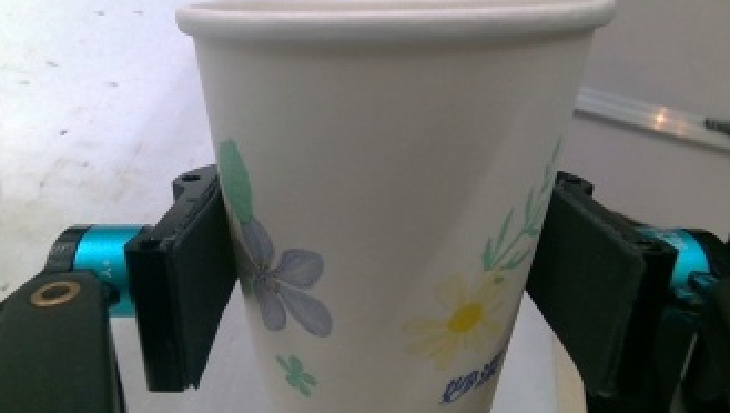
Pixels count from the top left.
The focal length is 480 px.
### Distance from the point at (469, 136) to the point at (269, 265)? In cm, please. Format: JSON
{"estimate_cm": 4}

### Distance from the point at (327, 311) to the point at (169, 198)? In cm, please. Format: JSON
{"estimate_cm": 13}

### Distance from the point at (327, 176) to the point at (449, 309)? In cm, please. Format: JSON
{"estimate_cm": 3}

### What depth does the camera see the point at (327, 176) at? In cm, please. Format: JSON
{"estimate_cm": 6}

### Compare the depth of the point at (449, 309) and the point at (169, 198). Which is farther? Format: JSON
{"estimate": "point at (169, 198)"}

### Need depth of the point at (700, 9) from the camera. In cm, please. Format: JSON
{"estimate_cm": 109}

### Can you tell how far the point at (269, 265) is from the camera? In cm, please. Format: JSON
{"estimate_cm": 8}

